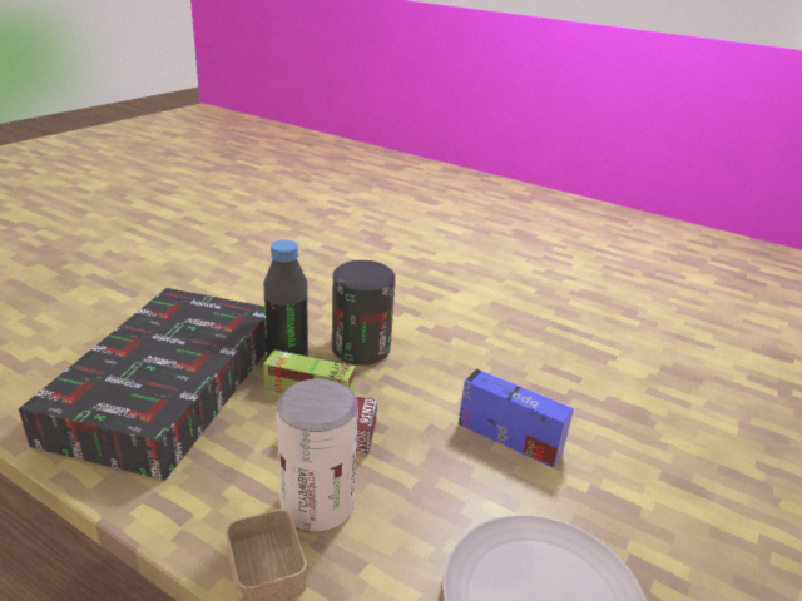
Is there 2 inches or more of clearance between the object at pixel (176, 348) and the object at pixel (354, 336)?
yes

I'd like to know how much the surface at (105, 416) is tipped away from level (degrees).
0

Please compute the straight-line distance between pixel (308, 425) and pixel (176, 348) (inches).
11

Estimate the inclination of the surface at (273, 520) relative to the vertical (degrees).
0

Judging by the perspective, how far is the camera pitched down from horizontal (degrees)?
30

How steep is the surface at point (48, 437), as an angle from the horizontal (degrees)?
90

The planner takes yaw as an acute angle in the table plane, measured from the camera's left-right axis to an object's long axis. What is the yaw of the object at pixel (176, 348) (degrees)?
76

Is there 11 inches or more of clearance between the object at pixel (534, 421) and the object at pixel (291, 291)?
no

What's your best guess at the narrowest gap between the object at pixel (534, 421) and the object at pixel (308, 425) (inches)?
6

